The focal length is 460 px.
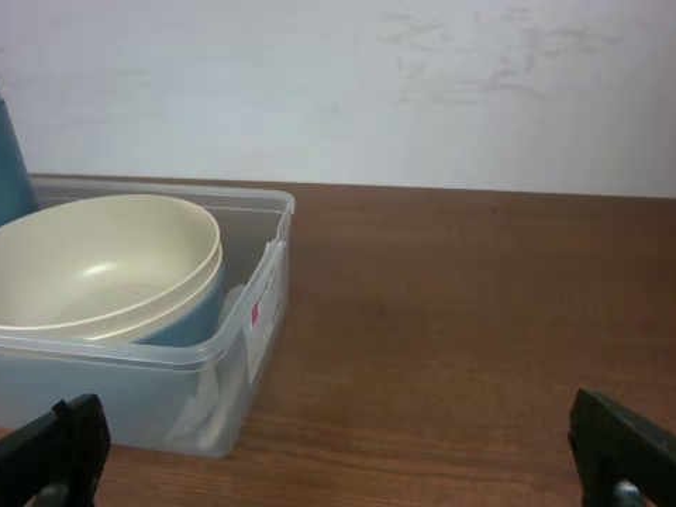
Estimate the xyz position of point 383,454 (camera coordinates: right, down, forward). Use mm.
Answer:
(28, 122, 277)

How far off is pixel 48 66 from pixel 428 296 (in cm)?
57.3

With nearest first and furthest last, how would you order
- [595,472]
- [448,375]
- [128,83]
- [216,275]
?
[595,472], [216,275], [448,375], [128,83]

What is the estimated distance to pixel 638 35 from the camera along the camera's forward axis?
0.498 metres

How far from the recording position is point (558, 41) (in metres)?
0.510

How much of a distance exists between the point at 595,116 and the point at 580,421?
1.831 feet

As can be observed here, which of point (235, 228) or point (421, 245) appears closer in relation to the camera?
point (235, 228)

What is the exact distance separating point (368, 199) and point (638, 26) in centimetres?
34.7

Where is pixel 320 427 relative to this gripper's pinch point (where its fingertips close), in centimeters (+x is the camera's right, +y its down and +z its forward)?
(-0.9, 7.7, 19.9)

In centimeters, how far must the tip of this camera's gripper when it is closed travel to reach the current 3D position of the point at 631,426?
5.5

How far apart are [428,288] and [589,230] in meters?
0.227

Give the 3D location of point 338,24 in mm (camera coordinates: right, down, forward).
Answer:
(1, -265, 525)

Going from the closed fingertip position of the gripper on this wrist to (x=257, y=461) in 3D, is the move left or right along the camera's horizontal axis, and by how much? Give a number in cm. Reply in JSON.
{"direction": "left", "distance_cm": 4.6}

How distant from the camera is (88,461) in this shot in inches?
3.42

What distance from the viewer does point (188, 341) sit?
294mm

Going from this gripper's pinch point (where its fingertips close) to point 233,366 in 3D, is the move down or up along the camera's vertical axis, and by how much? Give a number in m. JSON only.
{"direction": "down", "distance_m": 0.028}

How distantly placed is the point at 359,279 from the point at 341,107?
0.827 feet

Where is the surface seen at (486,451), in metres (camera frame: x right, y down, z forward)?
(0.090, 0.121, 0.280)

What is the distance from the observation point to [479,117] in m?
0.563

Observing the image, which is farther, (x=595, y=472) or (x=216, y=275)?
(x=216, y=275)

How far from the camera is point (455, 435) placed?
28.8cm

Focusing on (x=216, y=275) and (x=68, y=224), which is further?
(x=68, y=224)

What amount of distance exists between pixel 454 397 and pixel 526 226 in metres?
0.280

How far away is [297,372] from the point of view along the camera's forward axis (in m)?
0.334

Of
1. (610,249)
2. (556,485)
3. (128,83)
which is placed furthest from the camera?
(128,83)

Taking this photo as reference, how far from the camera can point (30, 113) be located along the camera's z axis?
62.7 cm

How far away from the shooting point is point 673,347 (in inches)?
14.06
